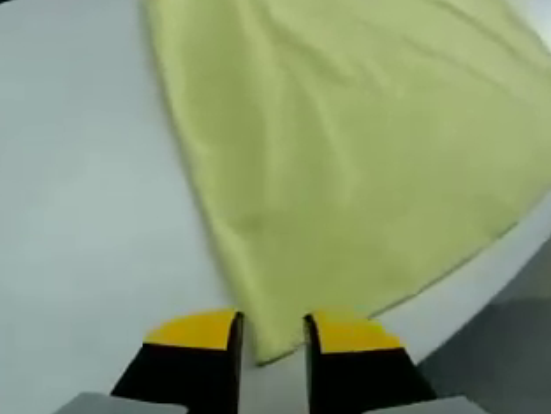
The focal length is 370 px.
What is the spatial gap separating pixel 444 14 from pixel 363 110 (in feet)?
0.461

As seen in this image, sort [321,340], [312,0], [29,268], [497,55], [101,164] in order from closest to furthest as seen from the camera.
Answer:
1. [321,340]
2. [29,268]
3. [101,164]
4. [312,0]
5. [497,55]

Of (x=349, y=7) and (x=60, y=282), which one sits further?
(x=349, y=7)

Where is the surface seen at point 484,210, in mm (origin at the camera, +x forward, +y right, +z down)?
(197, 123, 6)

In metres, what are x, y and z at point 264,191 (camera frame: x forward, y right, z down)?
(0.169, -0.005, -0.007)

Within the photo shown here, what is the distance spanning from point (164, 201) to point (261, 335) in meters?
0.070

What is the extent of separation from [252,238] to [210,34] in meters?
0.113

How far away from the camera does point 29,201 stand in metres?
0.142

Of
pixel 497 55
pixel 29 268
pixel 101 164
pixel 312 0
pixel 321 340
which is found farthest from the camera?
pixel 497 55

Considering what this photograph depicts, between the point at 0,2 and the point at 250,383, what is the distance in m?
0.258

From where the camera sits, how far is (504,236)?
0.196 m

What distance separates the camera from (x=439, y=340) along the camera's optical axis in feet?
0.552

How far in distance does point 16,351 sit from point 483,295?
0.755ft

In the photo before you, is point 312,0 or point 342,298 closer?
point 342,298

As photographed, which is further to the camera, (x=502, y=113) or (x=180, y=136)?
(x=502, y=113)

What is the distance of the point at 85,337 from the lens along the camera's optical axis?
13.3cm

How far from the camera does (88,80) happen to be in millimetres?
165

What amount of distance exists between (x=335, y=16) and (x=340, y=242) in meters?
0.144

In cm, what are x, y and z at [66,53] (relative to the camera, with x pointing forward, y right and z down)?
(16.5, -11.4, -7.8)

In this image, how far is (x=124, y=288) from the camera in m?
0.143

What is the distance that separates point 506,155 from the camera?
8.48 inches

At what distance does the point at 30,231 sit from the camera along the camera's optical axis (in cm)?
13.9

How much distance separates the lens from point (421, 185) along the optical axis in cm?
19.0
